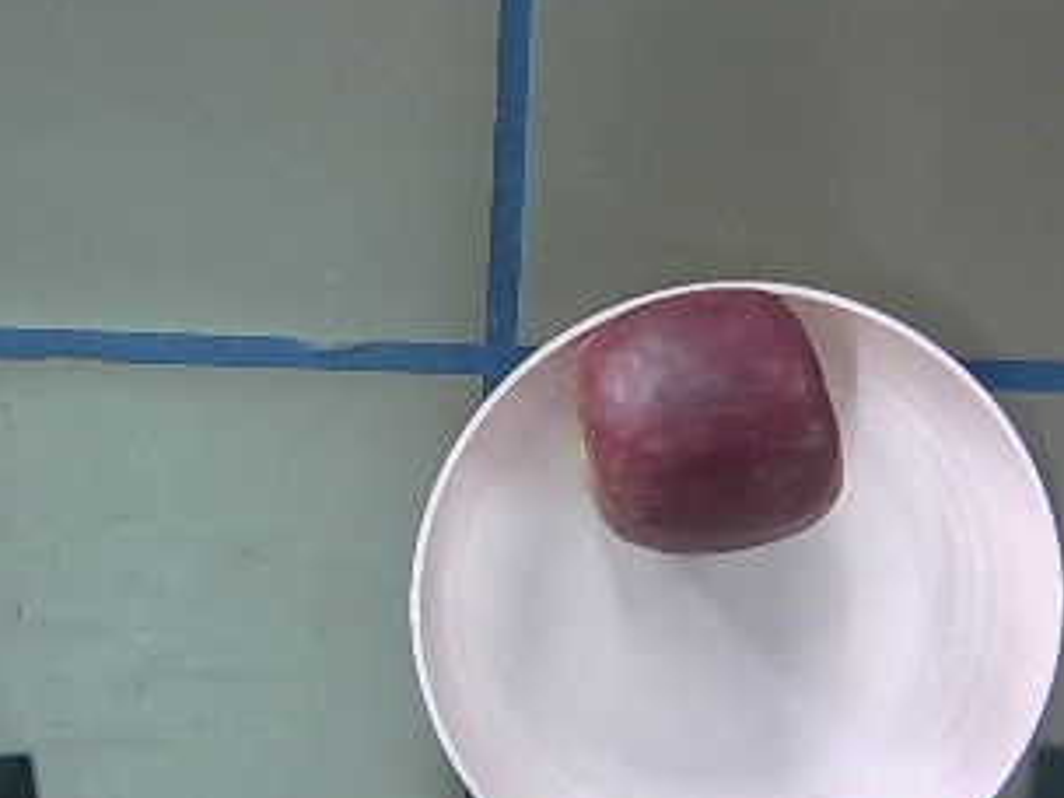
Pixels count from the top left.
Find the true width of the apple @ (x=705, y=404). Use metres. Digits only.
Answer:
0.068
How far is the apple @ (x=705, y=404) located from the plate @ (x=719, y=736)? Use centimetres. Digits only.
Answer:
13.3
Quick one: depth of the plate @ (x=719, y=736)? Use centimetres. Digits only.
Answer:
52.3
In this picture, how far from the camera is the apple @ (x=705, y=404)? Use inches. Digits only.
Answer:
17.6
